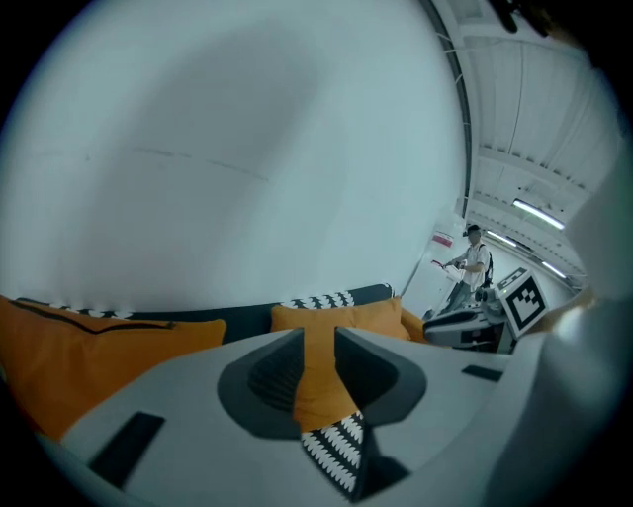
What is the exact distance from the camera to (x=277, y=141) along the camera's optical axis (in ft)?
0.80

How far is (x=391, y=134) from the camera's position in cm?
40.8

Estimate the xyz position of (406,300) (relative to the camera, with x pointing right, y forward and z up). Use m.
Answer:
(0.903, 1.345, -0.470)

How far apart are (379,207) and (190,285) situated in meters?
0.62

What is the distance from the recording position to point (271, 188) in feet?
0.92

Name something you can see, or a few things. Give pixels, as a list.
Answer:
- person [476,262]

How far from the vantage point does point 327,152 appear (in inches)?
12.39

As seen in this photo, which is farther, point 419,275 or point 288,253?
point 419,275

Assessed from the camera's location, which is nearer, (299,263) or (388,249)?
(299,263)

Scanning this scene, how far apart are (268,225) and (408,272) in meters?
1.34

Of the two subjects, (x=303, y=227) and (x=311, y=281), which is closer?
(x=303, y=227)

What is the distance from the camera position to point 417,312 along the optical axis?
4.157ft

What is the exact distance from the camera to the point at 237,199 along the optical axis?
0.820 feet

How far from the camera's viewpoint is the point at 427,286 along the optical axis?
4.004 ft

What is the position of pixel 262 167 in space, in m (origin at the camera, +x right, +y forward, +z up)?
(-0.105, 0.251, 0.165)

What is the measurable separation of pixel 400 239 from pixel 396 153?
464 mm

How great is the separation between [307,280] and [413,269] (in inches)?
51.57

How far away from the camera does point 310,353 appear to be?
304mm
